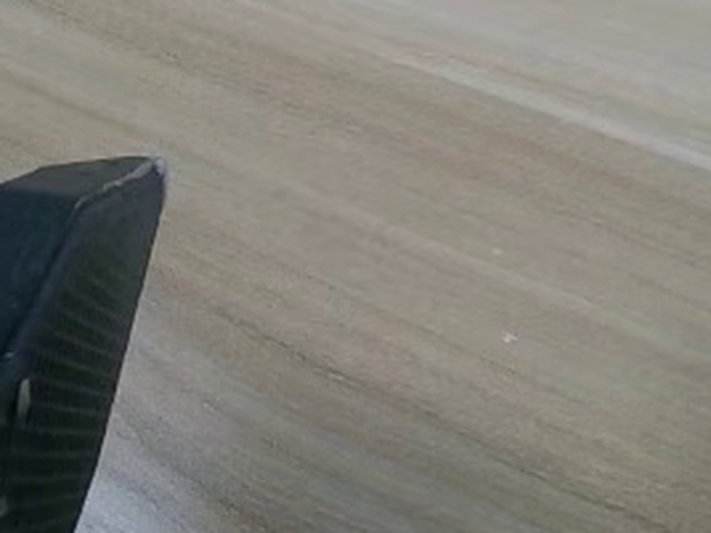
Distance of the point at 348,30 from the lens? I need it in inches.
7.2in
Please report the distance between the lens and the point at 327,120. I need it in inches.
6.8in
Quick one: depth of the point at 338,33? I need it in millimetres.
182mm
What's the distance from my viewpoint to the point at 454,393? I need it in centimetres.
15.2cm
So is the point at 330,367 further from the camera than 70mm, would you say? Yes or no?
Yes
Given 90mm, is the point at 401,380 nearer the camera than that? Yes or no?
No
